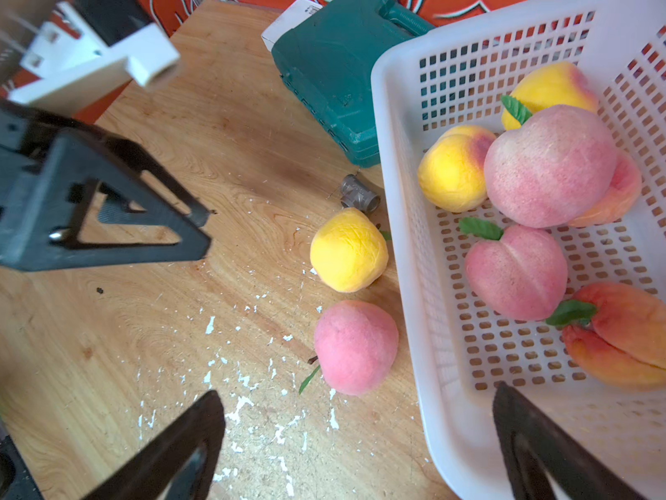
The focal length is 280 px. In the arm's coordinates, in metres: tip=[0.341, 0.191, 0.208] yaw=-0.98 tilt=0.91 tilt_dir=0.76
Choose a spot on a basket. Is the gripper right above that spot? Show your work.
Basket: at (404, 281)
Going straight down, the gripper lands at: (404, 391)
Error right in the image ≈ 0.012 m
Error up in the image ≈ 0.068 m
Image right, in the arm's axes = (cos(yaw), sin(yaw)) = (cos(-0.98), sin(-0.98)) = (0.557, -0.830)
Image up, in the arm's axes = (-sin(yaw), cos(yaw)) = (0.830, 0.557)
Move = error right × image right + error up × image up = 0.012 × (0.557, -0.830) + 0.068 × (0.830, 0.557) = (0.063, 0.028) m
Goal = tip + move = (0.341, 0.191) + (0.063, 0.028) = (0.404, 0.219) m
Length of the move = √(0.063² + 0.028²) = 0.069 m
Lined up (within 0.02 m)? 0.069 ≥ 0.02, so no
